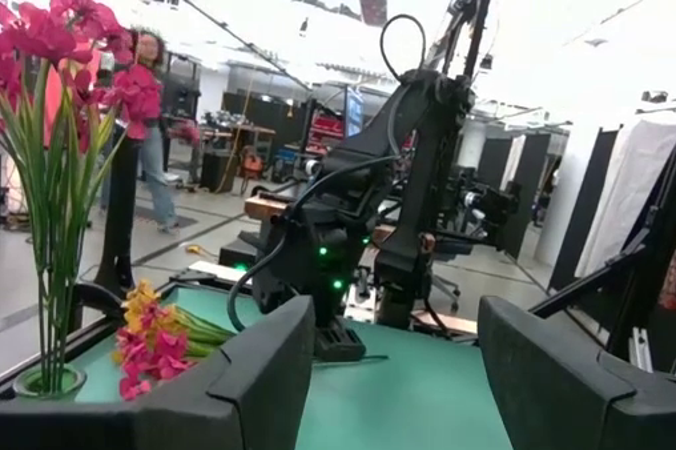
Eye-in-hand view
The left/right displacement of the green vase relative to the tool tip is 21.9 centimeters to the left.
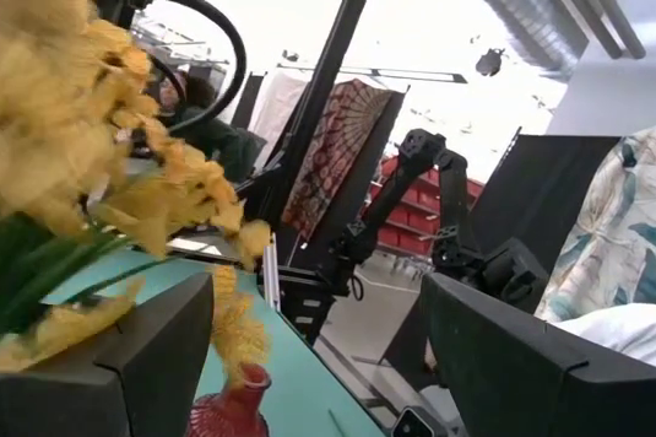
The left/right displacement of the vase relative to the tool tip is 4.8 centimeters to the left.
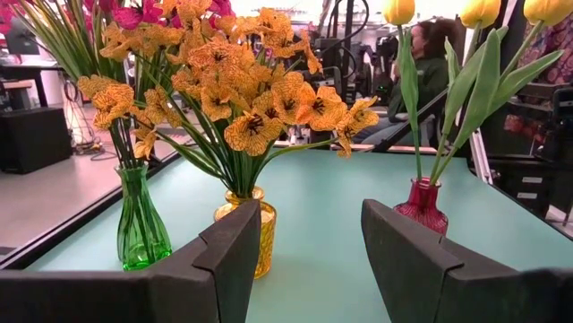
The left/right displacement of the yellow vase at pixel column 269, row 239 relative to the tool tip is 3.3 centimeters to the left.
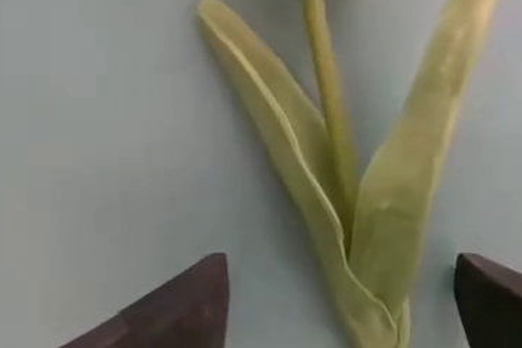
The left/right displacement of the green stem at pixel column 327, row 84 relative to the tool tip is 0.7 centimeters to the left.
